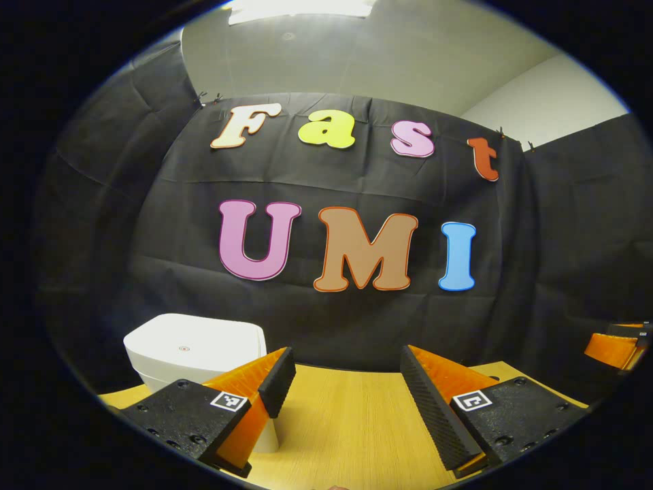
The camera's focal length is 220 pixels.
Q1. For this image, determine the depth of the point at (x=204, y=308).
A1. 68.3 cm

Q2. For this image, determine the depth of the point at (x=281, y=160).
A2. 73.0 cm

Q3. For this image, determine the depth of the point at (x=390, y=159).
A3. 70.8 cm

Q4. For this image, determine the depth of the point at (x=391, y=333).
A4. 66.7 cm

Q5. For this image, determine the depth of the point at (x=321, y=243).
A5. 68.8 cm

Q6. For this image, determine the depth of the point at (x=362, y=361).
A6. 66.6 cm

